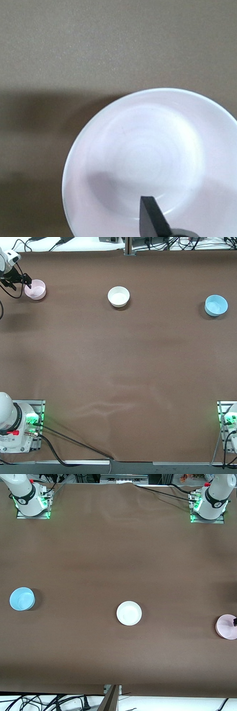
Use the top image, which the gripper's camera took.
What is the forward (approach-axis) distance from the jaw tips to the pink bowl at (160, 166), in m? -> 0.047 m.
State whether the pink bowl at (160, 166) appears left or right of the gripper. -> Right.
